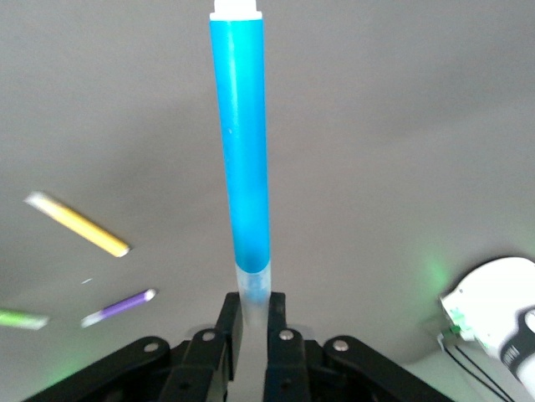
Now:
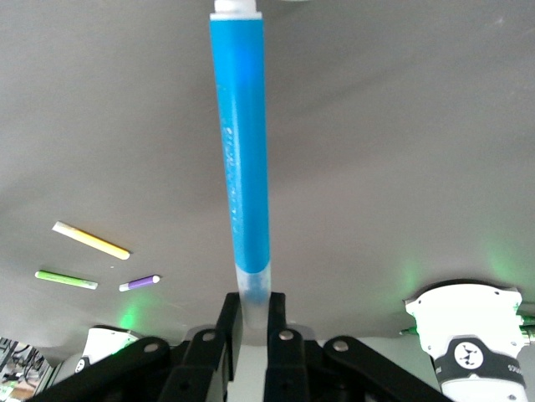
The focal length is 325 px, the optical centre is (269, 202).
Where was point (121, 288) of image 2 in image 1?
[86, 322]
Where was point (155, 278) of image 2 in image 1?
[149, 294]
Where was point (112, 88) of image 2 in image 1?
out of view
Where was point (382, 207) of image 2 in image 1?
[453, 152]
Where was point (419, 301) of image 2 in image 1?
[459, 290]
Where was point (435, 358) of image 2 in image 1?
[501, 342]
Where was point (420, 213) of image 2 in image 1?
[484, 161]
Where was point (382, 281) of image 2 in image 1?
[422, 269]
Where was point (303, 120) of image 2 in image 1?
[414, 24]
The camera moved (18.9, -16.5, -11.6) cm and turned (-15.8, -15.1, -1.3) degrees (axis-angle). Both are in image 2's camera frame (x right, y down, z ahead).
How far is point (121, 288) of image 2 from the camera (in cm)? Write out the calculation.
Same point in image 1: (86, 322)
Lens distortion: small
With the camera's turn undone = (86, 322) rotated by (15.8, 15.1, 1.3) degrees = (192, 218)
Parallax in x = 192 - 121 = 71 px
Pixels from centre = 192 - 269 = -77 px
Depth = (focal length × move right - pixels from centre × move ahead) / parallax = (325 × 18.9 - (-77) × (-11.6)) / 71 = (6142.5 - 893.2) / 71 = 5249.3 / 71 = 73.9 cm
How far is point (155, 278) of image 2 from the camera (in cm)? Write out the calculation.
Same point in image 1: (149, 294)
Lens distortion: small
With the camera's turn undone = (149, 294) rotated by (15.8, 15.1, 1.3) degrees = (242, 198)
Parallax in x = 242 - 155 = 87 px
Pixels from centre = 242 - 269 = -27 px
Depth = (focal length × move right - pixels from centre × move ahead) / parallax = (325 × 18.9 - (-27) × (-11.6)) / 87 = (6142.5 - 313.2) / 87 = 5829.3 / 87 = 67.0 cm
